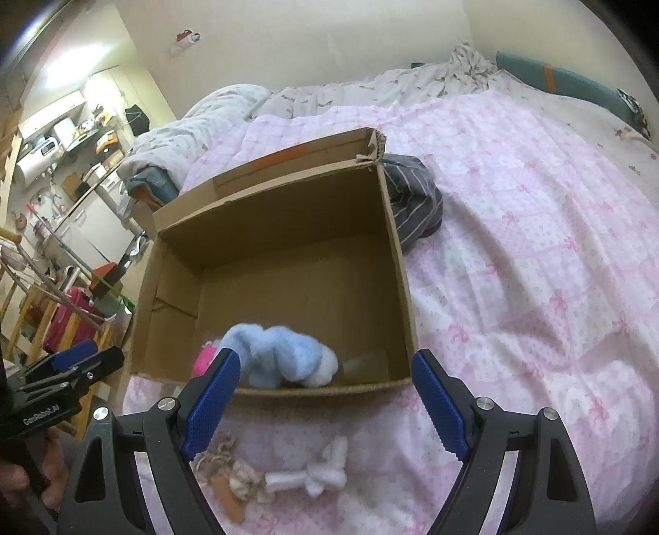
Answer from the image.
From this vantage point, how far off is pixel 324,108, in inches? roughly 30 in
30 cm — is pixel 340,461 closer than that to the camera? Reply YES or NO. YES
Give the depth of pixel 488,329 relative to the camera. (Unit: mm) roughly 215 mm
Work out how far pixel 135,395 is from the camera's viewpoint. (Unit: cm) roughly 28 cm
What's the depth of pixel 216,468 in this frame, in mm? roughly 181 mm
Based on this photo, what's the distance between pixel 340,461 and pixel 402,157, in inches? roughly 16 in
